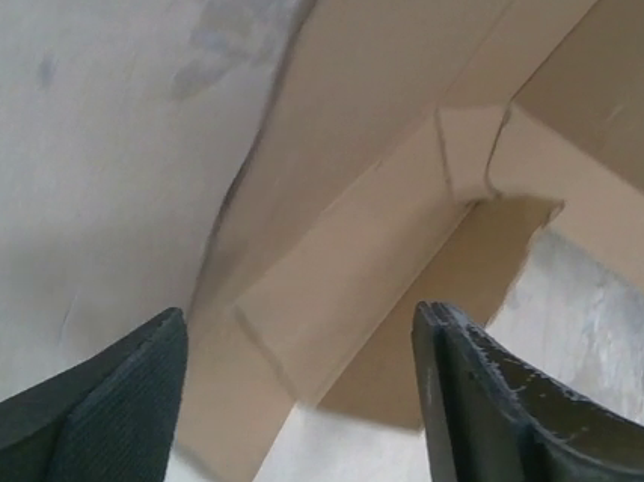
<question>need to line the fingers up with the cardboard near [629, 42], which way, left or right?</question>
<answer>Right</answer>
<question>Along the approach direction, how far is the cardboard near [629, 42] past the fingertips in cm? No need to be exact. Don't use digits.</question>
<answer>Twenty-two centimetres</answer>
